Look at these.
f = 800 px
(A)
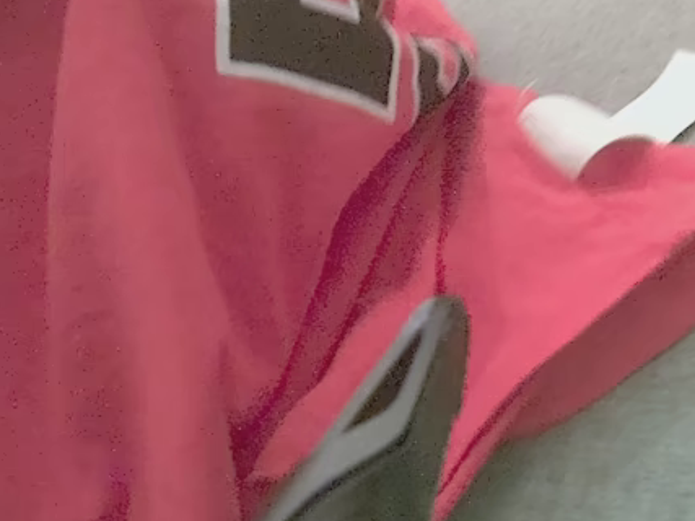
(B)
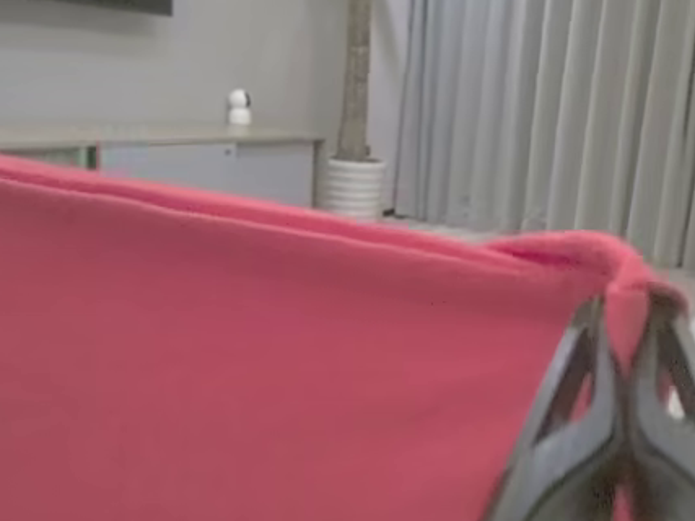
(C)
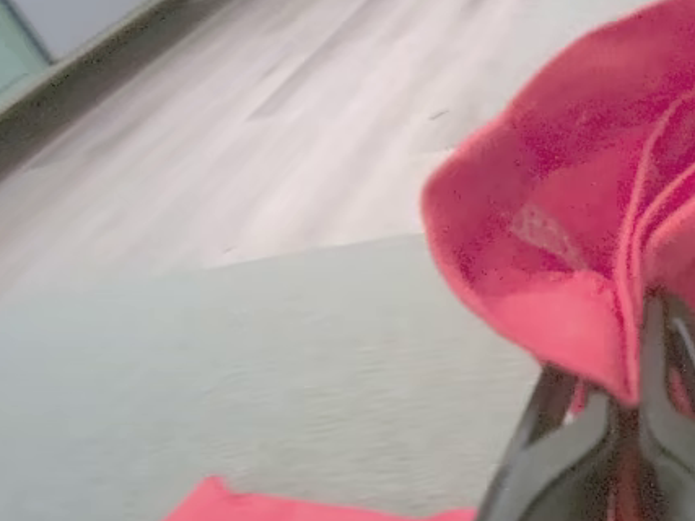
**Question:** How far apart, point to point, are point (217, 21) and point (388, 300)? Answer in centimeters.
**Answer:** about 276.5 centimeters

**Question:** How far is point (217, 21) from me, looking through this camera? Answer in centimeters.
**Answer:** about 302.7 centimeters

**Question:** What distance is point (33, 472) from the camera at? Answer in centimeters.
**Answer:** about 45.4 centimeters

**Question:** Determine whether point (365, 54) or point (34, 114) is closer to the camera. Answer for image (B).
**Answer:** point (34, 114)

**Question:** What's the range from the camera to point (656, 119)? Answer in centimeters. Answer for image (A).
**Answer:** about 19.7 centimeters

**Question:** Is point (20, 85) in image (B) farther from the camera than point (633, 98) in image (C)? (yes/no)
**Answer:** yes

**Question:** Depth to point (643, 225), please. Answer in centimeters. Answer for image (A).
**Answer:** about 16.0 centimeters

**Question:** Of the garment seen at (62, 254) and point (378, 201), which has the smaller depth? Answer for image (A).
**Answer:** the garment seen at (62, 254)

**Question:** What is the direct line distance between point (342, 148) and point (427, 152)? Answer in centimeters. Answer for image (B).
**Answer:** about 68.5 centimeters

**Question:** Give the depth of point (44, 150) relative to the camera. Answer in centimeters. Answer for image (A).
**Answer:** about 17.3 centimeters

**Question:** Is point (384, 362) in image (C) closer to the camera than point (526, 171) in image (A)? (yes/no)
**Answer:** no

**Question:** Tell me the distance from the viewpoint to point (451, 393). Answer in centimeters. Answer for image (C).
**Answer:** about 33.8 centimeters

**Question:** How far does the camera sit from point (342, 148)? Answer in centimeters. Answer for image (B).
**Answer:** about 380.4 centimeters

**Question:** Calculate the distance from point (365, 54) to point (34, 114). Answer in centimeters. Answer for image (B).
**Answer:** about 141.4 centimeters

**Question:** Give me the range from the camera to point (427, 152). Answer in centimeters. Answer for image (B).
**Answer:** about 433.7 centimeters

